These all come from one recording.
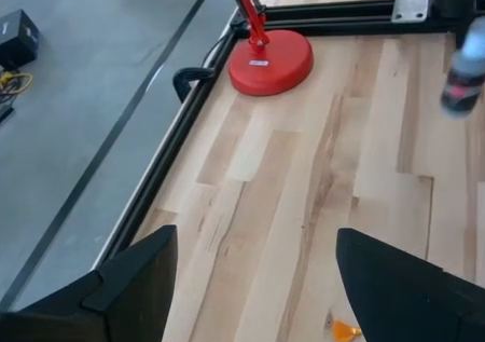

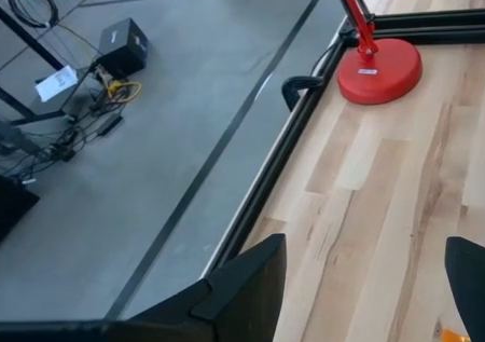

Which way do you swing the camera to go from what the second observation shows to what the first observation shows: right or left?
right
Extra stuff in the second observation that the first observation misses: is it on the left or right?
left
